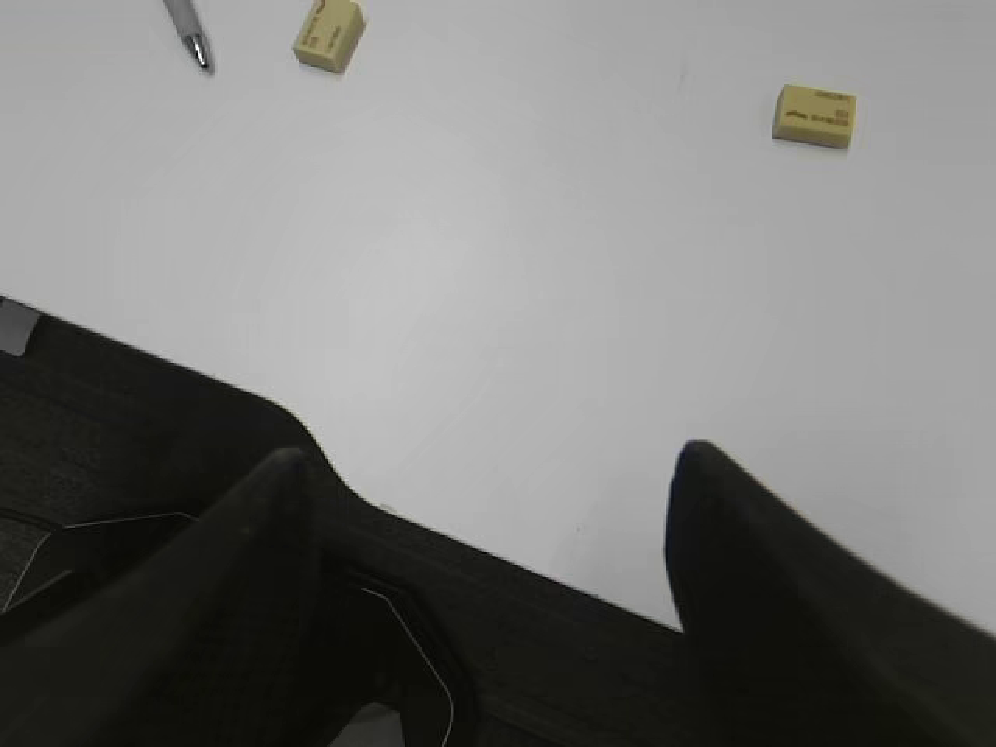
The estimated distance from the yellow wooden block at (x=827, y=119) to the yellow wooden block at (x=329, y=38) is 23 cm.
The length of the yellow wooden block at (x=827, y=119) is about 3 cm.
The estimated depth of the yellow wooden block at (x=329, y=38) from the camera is 36 cm.
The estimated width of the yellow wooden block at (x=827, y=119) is 2 cm.
